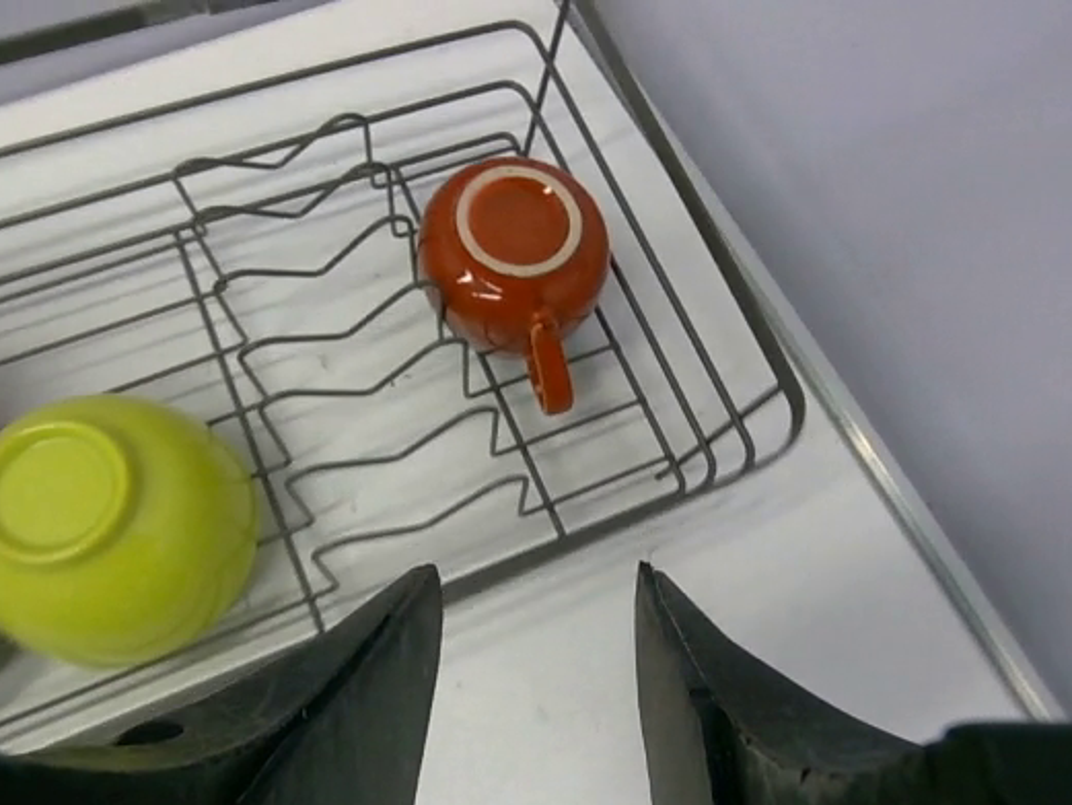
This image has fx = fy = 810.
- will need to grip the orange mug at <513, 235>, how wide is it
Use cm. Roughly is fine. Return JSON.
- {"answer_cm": 8}
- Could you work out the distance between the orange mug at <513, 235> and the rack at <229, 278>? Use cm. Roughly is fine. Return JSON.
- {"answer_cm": 15}
